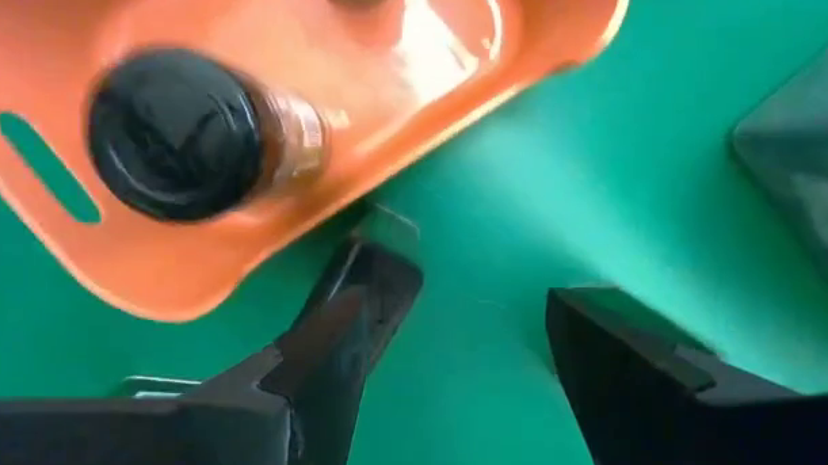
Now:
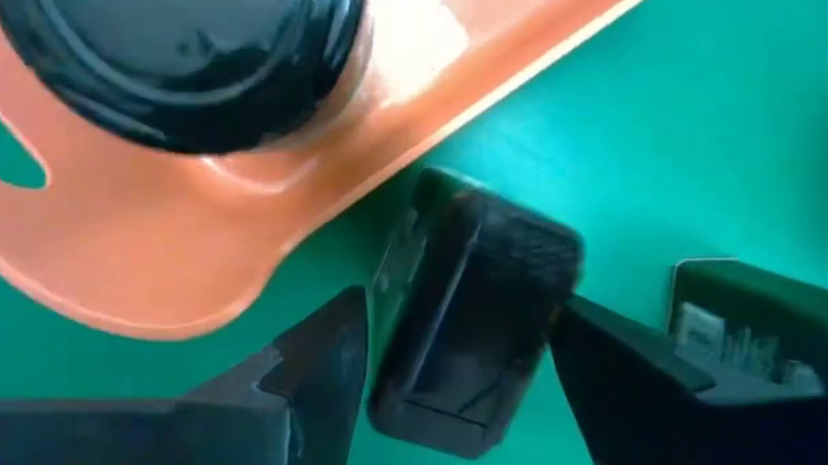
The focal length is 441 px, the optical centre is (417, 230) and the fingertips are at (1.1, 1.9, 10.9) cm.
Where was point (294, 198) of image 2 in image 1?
[268, 232]
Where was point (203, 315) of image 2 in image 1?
[189, 307]
